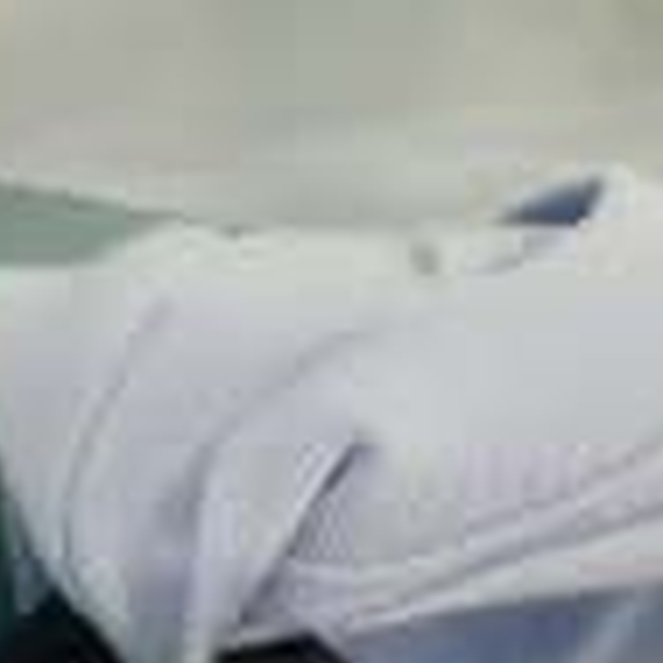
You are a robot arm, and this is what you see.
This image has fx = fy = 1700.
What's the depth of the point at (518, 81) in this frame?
About 0.265 m from the camera.
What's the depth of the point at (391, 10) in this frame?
About 0.248 m from the camera.
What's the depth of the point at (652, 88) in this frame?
About 0.284 m from the camera.
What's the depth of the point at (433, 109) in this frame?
About 0.254 m from the camera.
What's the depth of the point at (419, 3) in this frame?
About 0.251 m from the camera.
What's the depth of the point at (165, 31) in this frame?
About 0.224 m from the camera.
